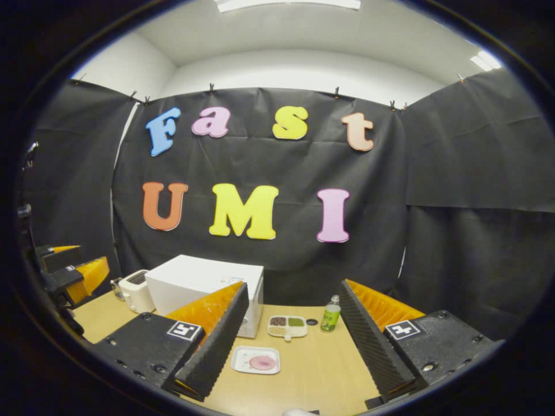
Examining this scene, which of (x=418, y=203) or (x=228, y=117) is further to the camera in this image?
(x=228, y=117)

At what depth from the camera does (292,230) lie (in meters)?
0.932

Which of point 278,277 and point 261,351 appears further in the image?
point 278,277

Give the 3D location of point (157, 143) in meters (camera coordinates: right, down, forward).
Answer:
(-0.730, -0.448, 0.881)

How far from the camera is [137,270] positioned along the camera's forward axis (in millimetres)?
813

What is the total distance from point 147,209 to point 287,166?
0.846 m

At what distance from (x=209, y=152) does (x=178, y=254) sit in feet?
2.238

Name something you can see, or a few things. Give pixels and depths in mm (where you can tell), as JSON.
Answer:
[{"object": "white plate", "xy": [255, 359]}, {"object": "white microwave", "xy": [199, 283], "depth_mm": 536}, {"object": "divided tray", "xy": [287, 326], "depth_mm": 600}, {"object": "green bottle", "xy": [330, 315], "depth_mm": 553}, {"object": "worktop", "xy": [314, 364]}, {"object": "white toaster", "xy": [134, 290]}]

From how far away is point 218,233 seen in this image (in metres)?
0.959

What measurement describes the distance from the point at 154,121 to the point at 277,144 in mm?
821

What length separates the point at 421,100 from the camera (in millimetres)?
657

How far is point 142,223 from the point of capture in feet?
2.808

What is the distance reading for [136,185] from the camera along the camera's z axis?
84.0 cm

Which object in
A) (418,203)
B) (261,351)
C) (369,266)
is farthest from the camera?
(369,266)

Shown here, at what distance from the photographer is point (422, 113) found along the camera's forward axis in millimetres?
679

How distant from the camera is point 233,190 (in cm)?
95.6

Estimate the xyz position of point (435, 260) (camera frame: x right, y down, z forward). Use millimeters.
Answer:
(743, 278, 604)

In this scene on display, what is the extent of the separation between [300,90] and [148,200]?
3.829ft
